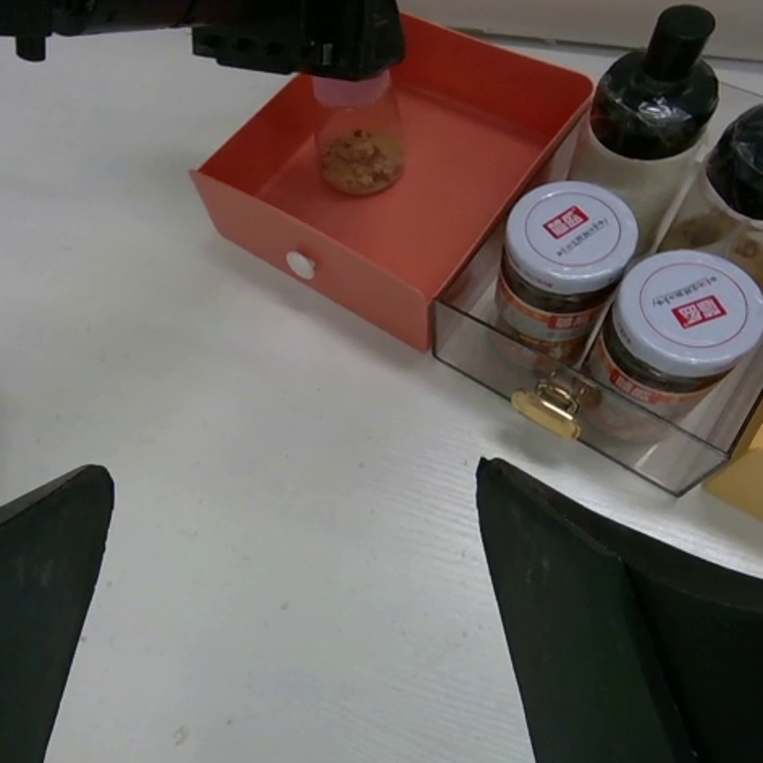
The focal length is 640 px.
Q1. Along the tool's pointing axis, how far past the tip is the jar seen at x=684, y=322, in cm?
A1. 12.2

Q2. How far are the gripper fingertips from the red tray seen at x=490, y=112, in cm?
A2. 41.1

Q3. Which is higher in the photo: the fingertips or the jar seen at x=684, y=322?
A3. the jar seen at x=684, y=322

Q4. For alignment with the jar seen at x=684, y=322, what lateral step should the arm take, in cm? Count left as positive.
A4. -16.9

